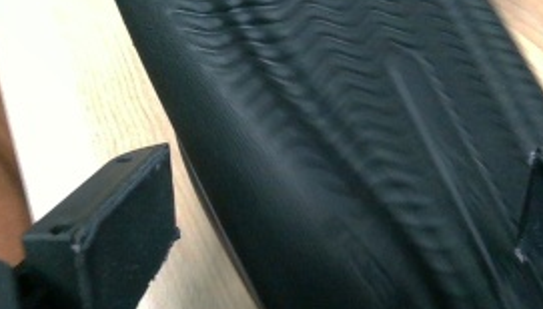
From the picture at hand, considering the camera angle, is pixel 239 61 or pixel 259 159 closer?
pixel 259 159

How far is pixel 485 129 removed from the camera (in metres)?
0.18

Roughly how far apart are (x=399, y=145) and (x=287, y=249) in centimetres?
6.5

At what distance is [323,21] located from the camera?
0.21 m

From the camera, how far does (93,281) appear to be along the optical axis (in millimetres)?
69

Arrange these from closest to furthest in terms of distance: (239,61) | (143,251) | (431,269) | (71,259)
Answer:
(71,259) < (143,251) < (431,269) < (239,61)

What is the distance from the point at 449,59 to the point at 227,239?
0.14 m

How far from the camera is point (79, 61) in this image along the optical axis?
0.19 m

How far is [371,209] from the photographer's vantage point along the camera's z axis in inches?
6.32

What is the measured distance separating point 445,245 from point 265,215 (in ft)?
0.21

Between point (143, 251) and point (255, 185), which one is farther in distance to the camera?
point (255, 185)

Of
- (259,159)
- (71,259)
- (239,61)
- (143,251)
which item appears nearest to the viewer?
(71,259)

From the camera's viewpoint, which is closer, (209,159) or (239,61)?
(209,159)

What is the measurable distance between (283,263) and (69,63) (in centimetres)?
12.6

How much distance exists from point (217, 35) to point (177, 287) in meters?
0.11

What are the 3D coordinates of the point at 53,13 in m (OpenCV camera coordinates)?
(-0.100, -0.065, 0.206)

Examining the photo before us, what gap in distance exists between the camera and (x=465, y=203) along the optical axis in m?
0.16

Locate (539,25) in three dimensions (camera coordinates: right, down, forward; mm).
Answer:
(151, -73, 233)

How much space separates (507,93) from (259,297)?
149mm

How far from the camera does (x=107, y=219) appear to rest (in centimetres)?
7.3

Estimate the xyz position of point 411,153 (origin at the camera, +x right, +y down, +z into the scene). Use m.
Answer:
(0.057, 0.000, 0.173)

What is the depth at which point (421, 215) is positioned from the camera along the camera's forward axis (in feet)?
0.52

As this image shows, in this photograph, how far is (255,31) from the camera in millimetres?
202
